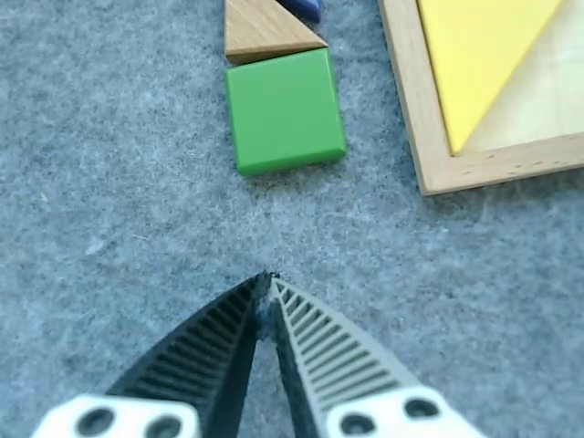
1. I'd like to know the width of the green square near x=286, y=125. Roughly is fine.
3cm.
